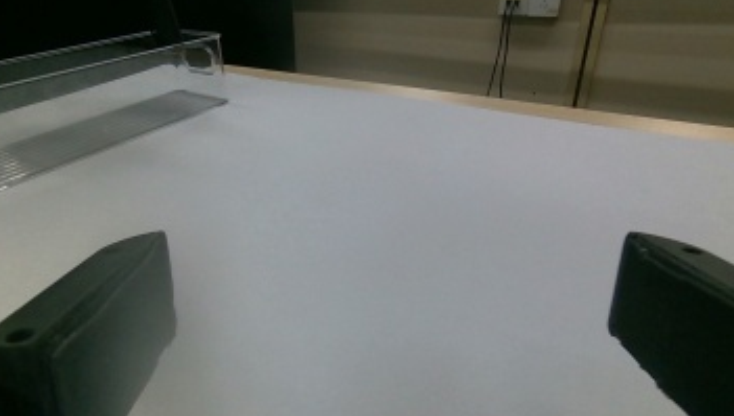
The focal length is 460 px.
Q: Say the depth of the spot at x=561, y=149.
A: 0.366 metres.
Q: How far off is the tray at x=63, y=101 from whoever took this picture?
A: 0.358 metres.
Q: Give the 3D distance separating the spot at x=561, y=149 and the tray at x=63, y=101.
A: 0.402 metres.
